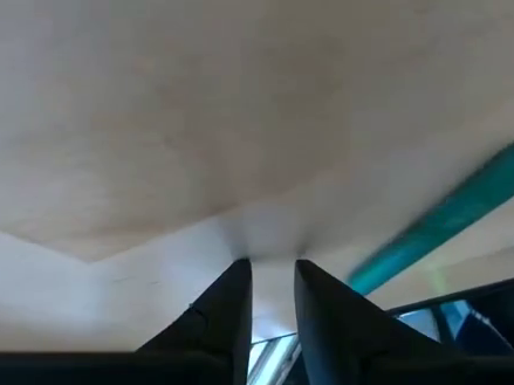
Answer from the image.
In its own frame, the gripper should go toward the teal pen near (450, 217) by 5 cm to the right and 2 cm up.
